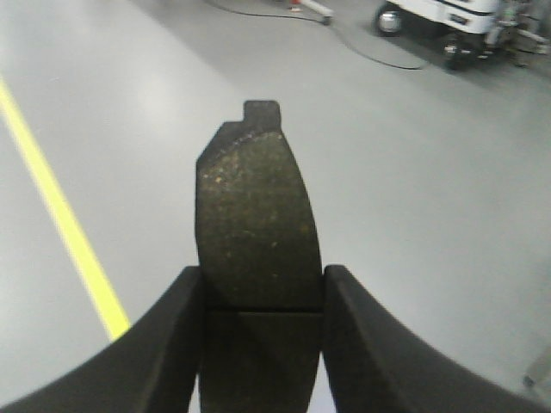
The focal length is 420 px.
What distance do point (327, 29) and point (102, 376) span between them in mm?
2925

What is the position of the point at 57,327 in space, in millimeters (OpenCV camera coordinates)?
(-572, 387, 1188)

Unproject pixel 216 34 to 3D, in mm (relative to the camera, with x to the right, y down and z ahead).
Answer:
(-296, -955, 2658)

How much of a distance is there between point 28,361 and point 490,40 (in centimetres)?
255.0

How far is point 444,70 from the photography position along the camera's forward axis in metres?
2.398

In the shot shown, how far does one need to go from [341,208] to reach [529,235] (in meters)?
0.664

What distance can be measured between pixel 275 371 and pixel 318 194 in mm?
1524

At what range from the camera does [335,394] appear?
0.101m

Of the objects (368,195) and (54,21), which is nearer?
(368,195)

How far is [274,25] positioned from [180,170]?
153.7 cm

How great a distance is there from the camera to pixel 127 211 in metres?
1.517

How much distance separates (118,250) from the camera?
1386 mm

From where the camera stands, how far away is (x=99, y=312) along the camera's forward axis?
4.009ft

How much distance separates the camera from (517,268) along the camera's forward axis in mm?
1409

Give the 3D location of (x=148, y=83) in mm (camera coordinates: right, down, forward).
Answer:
(-590, -532, 2181)

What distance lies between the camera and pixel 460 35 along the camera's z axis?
2.330 meters

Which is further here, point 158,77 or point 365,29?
point 365,29

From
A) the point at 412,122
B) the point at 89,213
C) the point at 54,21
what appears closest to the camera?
the point at 89,213

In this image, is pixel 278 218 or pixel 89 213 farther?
pixel 89 213

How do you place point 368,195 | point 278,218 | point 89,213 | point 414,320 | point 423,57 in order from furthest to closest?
1. point 423,57
2. point 368,195
3. point 89,213
4. point 414,320
5. point 278,218

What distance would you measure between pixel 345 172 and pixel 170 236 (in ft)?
2.465

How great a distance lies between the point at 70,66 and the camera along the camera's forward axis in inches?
89.95

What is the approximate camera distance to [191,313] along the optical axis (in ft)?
0.335
